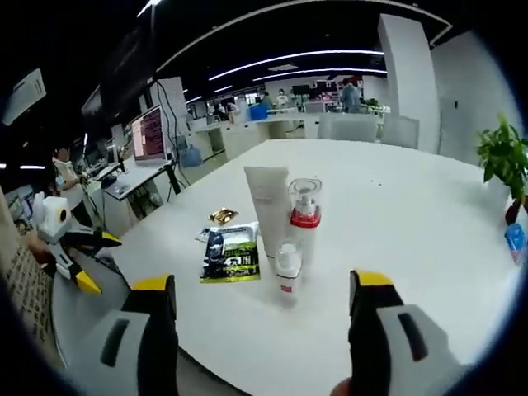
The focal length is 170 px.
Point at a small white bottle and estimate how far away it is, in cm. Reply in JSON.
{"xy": [289, 255], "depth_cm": 17.9}
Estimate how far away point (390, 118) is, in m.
1.335
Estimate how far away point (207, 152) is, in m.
3.695
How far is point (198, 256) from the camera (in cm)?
34.7
